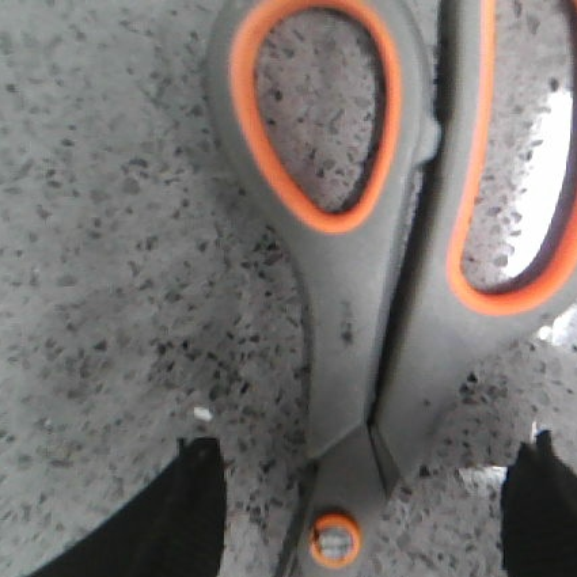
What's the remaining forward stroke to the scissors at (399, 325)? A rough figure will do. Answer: Around 2cm
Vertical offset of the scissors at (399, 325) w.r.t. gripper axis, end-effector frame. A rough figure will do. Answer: Up by 2cm
